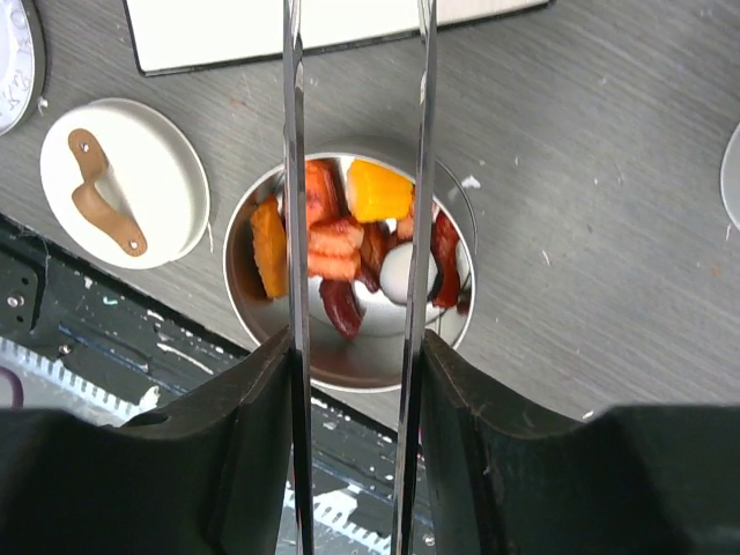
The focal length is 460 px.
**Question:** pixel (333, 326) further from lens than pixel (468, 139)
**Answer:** Yes.

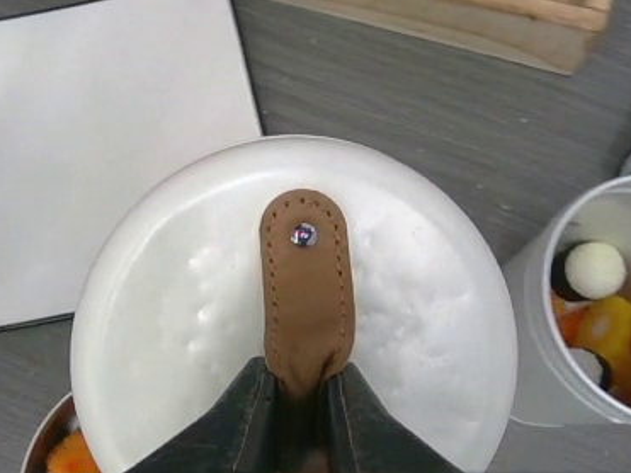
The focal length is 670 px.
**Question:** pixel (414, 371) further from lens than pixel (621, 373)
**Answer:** No.

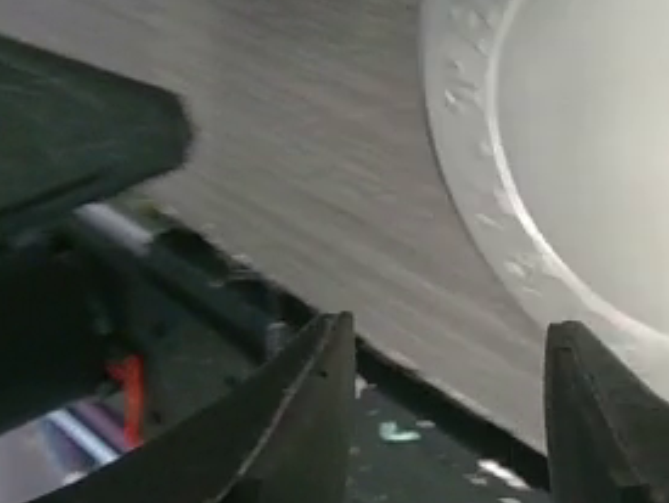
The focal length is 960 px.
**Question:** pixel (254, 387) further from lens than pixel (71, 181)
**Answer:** No.

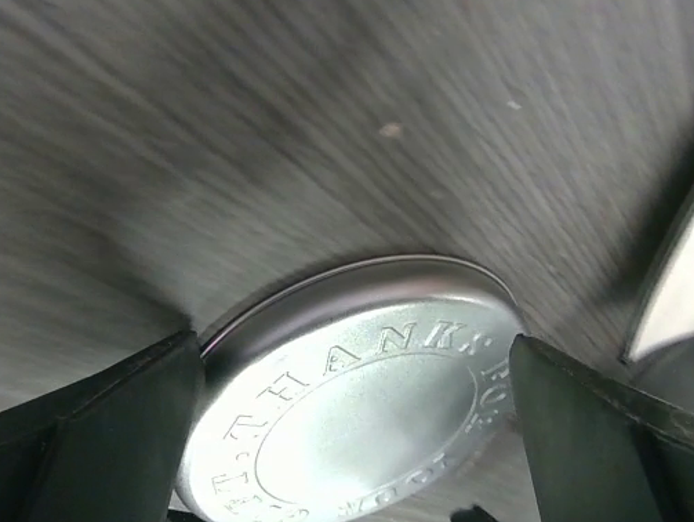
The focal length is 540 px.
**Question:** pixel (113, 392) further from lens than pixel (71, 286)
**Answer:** No.

